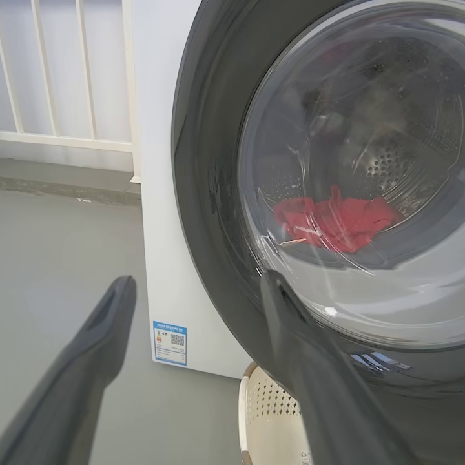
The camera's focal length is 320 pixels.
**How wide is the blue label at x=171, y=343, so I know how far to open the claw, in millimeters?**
61 mm

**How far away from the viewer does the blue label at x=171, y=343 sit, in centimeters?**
56.0 cm

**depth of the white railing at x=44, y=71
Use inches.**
39.8 in

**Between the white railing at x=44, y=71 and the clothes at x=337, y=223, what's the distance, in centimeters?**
103.5 cm

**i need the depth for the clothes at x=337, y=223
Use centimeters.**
44.7 cm

